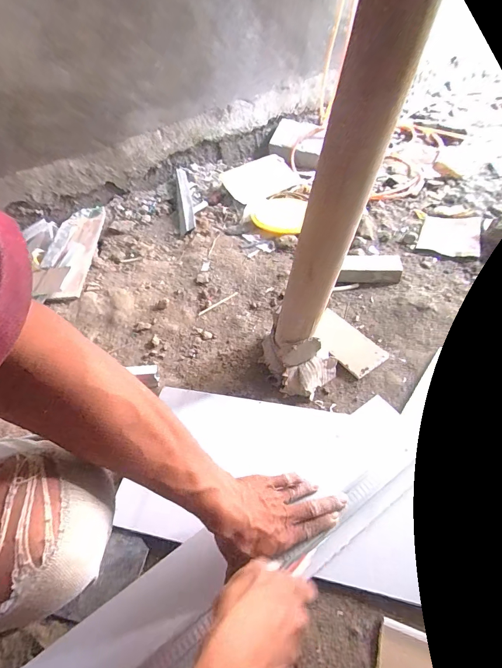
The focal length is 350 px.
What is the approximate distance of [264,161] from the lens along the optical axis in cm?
118.6

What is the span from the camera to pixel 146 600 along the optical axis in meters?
0.41

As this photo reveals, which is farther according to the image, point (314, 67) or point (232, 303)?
point (314, 67)

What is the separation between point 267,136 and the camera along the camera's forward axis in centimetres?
134.9

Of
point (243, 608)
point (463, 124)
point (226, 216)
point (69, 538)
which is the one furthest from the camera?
point (463, 124)

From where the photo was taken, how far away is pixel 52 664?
1.253ft

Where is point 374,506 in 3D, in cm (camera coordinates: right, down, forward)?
(15.8, 22.1, 44.9)

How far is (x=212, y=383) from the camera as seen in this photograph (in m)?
0.64

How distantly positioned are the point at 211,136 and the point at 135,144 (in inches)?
10.51

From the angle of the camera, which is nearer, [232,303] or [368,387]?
[368,387]

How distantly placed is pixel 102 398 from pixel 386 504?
395 mm

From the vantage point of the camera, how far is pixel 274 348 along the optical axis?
0.60 m

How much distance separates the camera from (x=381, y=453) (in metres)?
0.48

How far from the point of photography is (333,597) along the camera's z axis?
1.354ft

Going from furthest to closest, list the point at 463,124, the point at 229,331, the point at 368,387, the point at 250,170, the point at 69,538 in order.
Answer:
1. the point at 463,124
2. the point at 250,170
3. the point at 229,331
4. the point at 368,387
5. the point at 69,538

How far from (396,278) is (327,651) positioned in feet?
2.19

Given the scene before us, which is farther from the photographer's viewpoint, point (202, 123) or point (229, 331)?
point (202, 123)

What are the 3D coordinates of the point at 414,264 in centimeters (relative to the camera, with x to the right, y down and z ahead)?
(39.7, -16.9, 85.1)

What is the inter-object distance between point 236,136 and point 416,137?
76.9 centimetres

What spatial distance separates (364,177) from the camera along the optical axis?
0.40 metres

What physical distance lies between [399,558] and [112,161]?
117.4 centimetres

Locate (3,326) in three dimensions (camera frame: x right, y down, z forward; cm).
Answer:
(-12.3, -0.4, 17.5)

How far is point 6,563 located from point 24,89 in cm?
110.1
